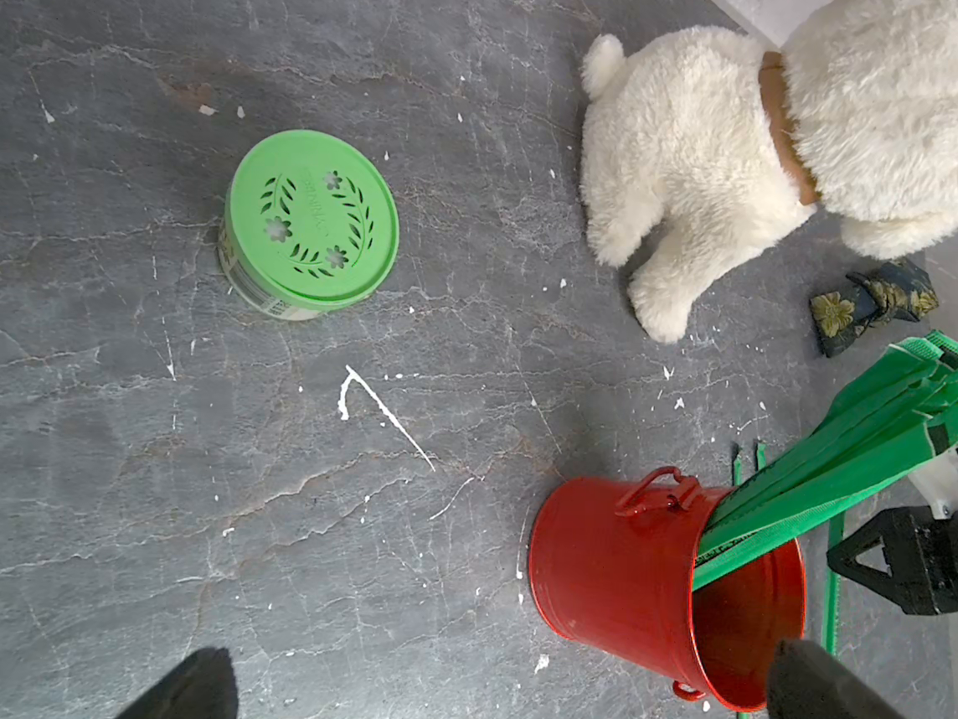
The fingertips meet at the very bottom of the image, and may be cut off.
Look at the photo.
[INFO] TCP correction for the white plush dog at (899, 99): right 19 cm, up 7 cm
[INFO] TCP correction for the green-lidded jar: left 8 cm, up 3 cm
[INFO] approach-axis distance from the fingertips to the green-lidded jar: 16 cm
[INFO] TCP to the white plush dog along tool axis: 23 cm
